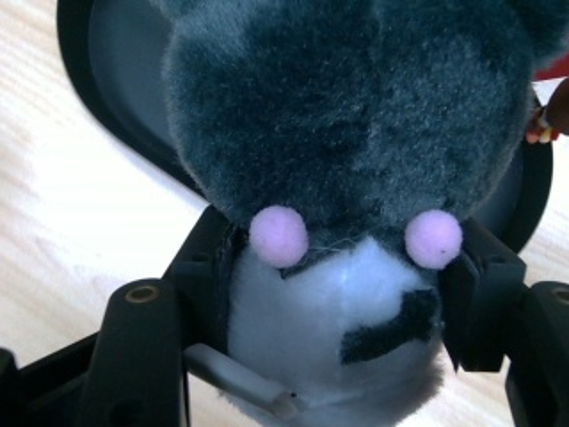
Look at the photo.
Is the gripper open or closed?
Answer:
Partly open, around the plush toy
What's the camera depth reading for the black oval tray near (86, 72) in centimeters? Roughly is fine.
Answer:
24 cm
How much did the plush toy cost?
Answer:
I can't tell the plush toy's price from the photo.
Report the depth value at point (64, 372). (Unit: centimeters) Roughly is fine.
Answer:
7 cm
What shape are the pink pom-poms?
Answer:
Round, like balls
